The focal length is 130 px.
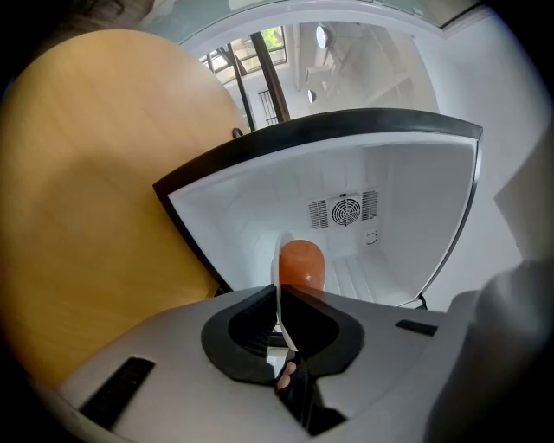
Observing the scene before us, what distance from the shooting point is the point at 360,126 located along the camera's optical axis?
3.16 inches

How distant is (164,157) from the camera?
164mm

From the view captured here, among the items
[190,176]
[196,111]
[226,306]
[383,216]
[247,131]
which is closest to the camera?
[226,306]

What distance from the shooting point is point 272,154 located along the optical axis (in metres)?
0.101

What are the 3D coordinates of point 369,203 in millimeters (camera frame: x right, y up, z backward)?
(252, 46, -317)

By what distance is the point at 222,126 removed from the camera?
350mm

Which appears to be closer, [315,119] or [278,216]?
[315,119]

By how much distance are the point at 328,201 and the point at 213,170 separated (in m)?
0.290

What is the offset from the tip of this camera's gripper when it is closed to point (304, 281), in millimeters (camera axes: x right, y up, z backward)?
(16, -3, -2)

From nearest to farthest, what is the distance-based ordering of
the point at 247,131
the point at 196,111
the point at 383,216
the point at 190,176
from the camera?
the point at 190,176 → the point at 196,111 → the point at 383,216 → the point at 247,131

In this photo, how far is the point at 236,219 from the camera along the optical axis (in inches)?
10.16

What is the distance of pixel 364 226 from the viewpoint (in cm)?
35.2

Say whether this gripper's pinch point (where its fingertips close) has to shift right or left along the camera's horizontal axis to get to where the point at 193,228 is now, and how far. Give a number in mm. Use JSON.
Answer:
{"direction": "left", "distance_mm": 121}

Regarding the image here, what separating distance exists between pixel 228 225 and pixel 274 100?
0.831 metres

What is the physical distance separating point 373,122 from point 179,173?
187 mm

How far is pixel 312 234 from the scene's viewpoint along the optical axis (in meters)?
0.387

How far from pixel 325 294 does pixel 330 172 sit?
0.924 ft

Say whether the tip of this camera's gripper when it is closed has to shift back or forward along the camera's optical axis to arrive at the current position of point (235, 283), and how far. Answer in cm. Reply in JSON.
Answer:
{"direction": "forward", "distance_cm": 11.0}

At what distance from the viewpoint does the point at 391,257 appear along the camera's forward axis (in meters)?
0.311

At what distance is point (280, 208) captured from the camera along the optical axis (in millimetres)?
353

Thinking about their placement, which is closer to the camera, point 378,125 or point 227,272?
point 378,125

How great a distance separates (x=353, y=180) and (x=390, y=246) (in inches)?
9.13

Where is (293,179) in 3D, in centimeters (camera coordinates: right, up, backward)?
(3.9, 10.0, -30.8)

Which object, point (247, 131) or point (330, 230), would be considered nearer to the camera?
point (330, 230)

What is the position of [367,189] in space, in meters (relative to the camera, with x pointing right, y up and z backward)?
(0.233, 0.082, -0.297)

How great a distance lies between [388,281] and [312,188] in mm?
338

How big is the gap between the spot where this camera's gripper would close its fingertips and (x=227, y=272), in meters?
0.137
